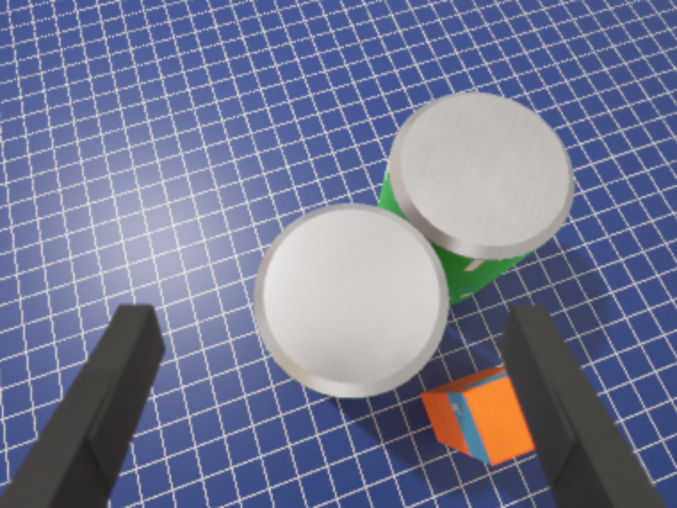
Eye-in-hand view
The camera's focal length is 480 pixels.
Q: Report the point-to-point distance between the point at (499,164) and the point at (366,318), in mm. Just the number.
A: 83
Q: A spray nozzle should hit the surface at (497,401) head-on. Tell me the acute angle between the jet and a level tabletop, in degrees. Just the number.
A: 90
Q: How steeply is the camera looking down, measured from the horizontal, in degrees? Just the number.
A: 74
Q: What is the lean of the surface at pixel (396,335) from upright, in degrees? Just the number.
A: 90
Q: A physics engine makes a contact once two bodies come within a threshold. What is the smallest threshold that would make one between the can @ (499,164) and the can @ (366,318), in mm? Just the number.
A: 4
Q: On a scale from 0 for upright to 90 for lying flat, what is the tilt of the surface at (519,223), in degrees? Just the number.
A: 90
